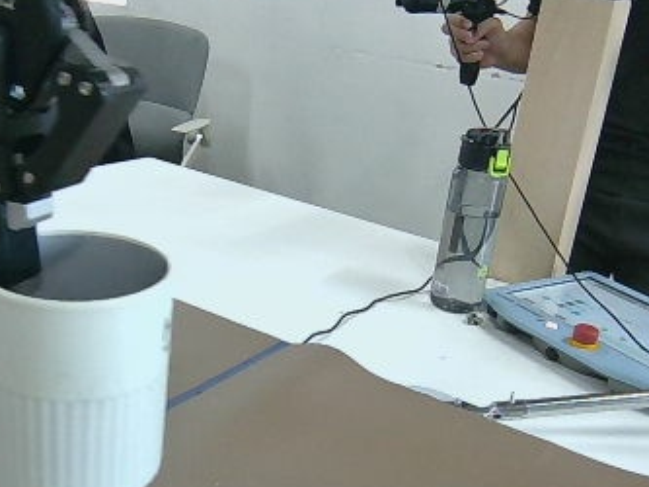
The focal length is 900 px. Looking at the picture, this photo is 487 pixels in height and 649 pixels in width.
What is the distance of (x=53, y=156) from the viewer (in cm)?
33.7

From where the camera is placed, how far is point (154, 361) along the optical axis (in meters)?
0.368

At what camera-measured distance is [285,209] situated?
1543mm

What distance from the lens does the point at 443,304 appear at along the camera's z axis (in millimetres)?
1182

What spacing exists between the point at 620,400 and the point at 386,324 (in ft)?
0.992

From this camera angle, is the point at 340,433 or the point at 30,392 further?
the point at 340,433

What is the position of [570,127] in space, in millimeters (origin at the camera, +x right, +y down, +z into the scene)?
(324, -152, 1229)

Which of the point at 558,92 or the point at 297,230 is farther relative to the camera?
the point at 297,230

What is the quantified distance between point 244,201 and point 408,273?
37.6 cm

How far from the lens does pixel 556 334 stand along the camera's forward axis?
3.481 ft

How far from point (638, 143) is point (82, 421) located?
1.342m

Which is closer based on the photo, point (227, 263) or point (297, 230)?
point (227, 263)

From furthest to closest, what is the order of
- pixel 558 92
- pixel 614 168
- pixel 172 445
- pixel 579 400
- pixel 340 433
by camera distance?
pixel 614 168 > pixel 558 92 > pixel 579 400 > pixel 340 433 > pixel 172 445

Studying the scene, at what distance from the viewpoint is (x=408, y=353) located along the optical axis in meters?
1.040

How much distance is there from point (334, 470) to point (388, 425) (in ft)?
0.267

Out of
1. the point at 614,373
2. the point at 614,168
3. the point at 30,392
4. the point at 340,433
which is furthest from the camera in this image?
the point at 614,168

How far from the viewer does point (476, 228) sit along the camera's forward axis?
3.755 feet

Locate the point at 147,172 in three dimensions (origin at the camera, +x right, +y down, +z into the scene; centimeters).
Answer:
(-32.4, -12.9, 165.0)

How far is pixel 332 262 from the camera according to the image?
131.3 centimetres

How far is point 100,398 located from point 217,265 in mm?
889

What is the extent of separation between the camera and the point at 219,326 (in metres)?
0.801

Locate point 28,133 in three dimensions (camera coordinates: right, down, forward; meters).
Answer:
(-0.110, -0.041, 0.334)

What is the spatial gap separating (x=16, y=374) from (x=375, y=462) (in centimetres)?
32.8
